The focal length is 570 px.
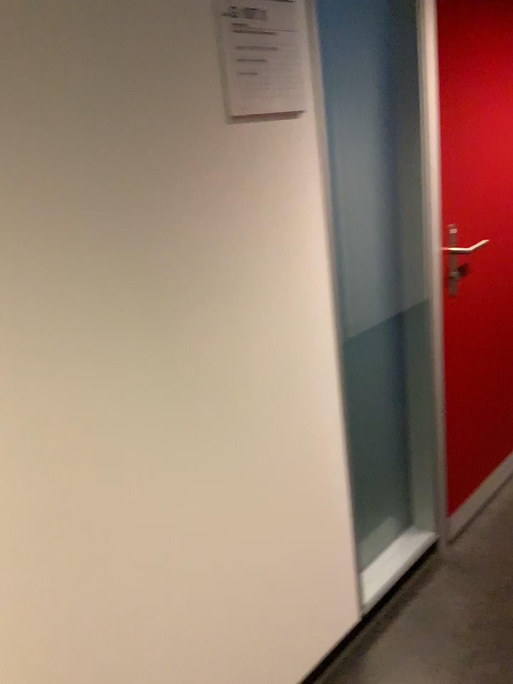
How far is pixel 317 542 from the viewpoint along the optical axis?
1506mm

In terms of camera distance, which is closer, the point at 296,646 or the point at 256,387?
the point at 256,387

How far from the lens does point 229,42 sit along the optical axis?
3.50ft

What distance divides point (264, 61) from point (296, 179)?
0.25 meters

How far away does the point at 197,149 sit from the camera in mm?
1054

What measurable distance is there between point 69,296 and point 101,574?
0.51 m

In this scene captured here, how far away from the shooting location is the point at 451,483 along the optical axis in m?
2.13

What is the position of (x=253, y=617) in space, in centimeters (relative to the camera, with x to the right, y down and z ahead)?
(0, 67, 136)

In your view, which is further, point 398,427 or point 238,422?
point 398,427

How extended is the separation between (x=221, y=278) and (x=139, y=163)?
0.91ft

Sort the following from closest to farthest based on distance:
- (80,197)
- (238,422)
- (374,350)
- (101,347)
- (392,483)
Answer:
(80,197) → (101,347) → (238,422) → (374,350) → (392,483)

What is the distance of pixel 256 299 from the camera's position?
47.9 inches

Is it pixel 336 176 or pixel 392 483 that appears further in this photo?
pixel 392 483

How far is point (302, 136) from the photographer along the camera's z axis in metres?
1.26

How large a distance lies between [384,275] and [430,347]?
0.27 metres

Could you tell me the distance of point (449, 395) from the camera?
201 centimetres

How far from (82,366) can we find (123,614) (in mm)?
493

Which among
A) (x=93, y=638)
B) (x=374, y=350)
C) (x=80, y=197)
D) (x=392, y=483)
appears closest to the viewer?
(x=80, y=197)

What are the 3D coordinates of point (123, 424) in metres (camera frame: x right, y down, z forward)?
(-0.24, 0.16, 1.02)

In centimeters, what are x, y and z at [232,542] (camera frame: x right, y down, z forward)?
(-5, 46, 127)

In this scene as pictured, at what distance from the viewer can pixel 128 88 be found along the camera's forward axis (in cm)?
94

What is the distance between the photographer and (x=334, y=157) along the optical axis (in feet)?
4.82

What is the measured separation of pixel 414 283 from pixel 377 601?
3.29 feet
